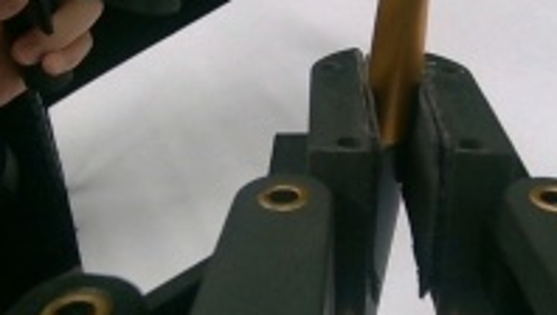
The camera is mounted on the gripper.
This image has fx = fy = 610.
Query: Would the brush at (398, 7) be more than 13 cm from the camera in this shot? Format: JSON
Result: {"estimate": false}
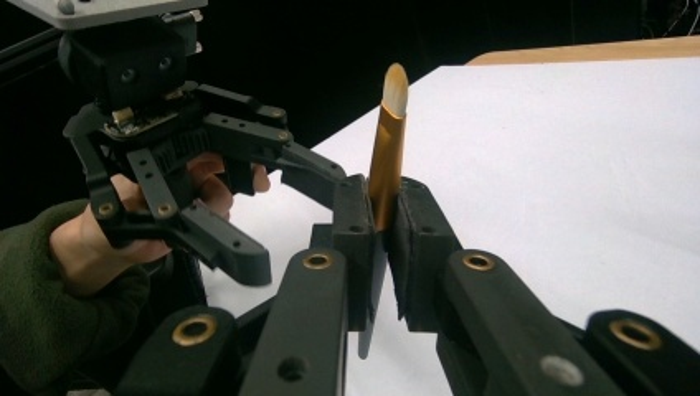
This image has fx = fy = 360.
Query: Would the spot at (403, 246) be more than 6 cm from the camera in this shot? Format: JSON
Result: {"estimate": true}
